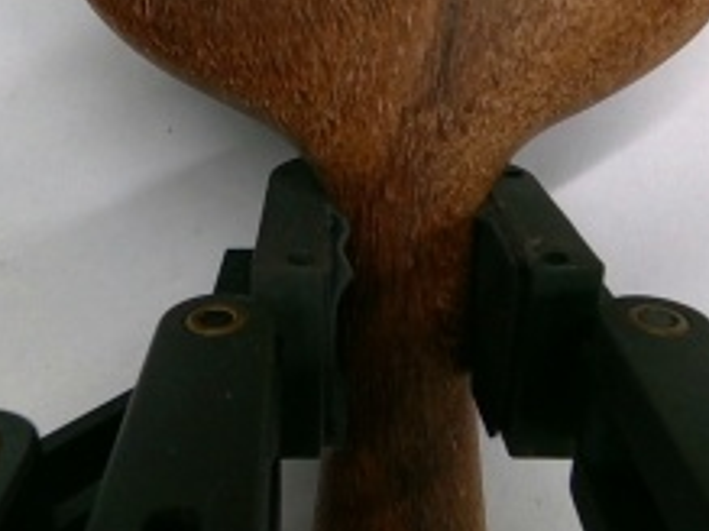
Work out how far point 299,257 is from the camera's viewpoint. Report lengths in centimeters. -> ~7.2 centimeters
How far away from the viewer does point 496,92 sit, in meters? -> ~0.072 meters
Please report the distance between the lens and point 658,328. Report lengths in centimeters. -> ~7.0 centimeters
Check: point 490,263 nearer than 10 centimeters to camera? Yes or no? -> Yes
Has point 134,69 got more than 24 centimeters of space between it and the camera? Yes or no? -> No
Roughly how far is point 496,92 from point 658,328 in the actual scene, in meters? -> ~0.029 meters
